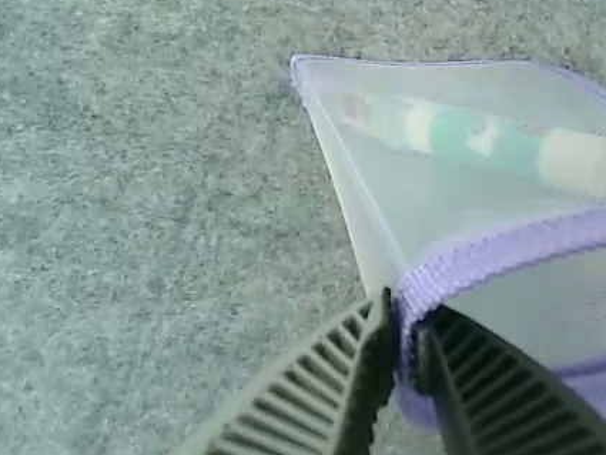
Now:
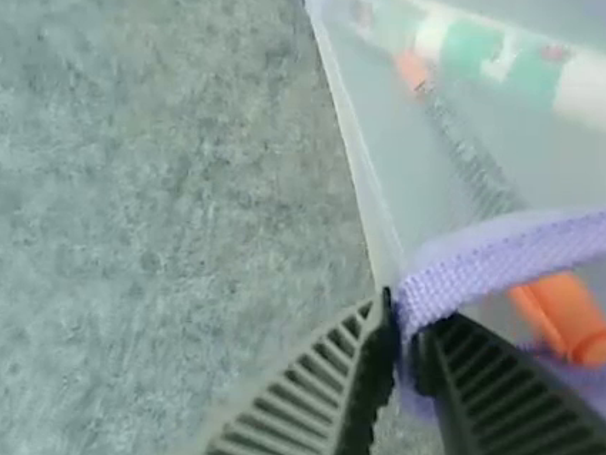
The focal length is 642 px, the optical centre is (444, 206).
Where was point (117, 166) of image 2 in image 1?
[128, 197]
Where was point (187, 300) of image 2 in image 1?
[191, 322]
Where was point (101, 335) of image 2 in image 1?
[110, 356]
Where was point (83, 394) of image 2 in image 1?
[92, 412]
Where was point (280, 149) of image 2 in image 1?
[278, 181]
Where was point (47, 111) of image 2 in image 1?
[65, 148]
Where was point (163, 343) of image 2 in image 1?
[168, 362]
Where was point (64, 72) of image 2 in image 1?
[82, 112]
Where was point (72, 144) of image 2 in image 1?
[87, 177]
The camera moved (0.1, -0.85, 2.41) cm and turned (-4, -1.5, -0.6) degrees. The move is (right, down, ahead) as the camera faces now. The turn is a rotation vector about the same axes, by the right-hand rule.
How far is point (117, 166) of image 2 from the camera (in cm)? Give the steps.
Same point in image 1: (128, 197)
Lens distortion: small
With the camera's turn undone = (128, 197) rotated by (4, 1.5, 0.6) degrees = (148, 149)
Parallax in x = 148 - 117 = 31 px
Pixels from centre = 148 - 444 = -296 px
Depth = (focal length * move right - pixels from centre * move ahead) / parallax = (642 * 0.1 - (-296) * 2.41) / 31 = (64.2 - (-713.36)) / 31 = 777.56 / 31 = 25.1 cm
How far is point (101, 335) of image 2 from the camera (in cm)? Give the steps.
Same point in image 1: (110, 356)
Lens distortion: small
With the camera's turn undone = (110, 356) rotated by (4, 1.5, 0.6) degrees = (134, 304)
Parallax in x = 134 - 101 = 33 px
Pixels from centre = 134 - 444 = -310 px
Depth = (focal length * move right - pixels from centre * move ahead) / parallax = (642 * 0.1 - (-310) * 2.41) / 33 = (64.2 - (-747.1)) / 33 = 811.3 / 33 = 24.6 cm
